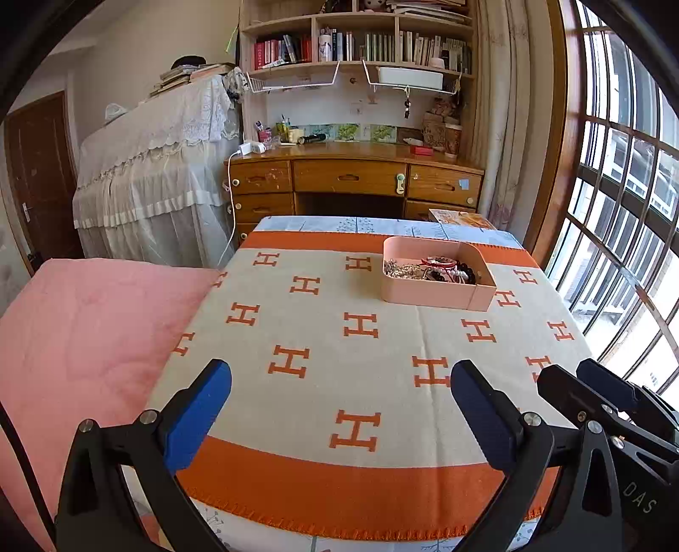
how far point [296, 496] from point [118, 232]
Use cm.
178.2
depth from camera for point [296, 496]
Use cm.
18.4
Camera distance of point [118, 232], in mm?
1200
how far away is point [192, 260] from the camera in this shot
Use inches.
51.5
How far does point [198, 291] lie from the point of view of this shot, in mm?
623
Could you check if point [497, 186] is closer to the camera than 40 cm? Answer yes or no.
No.
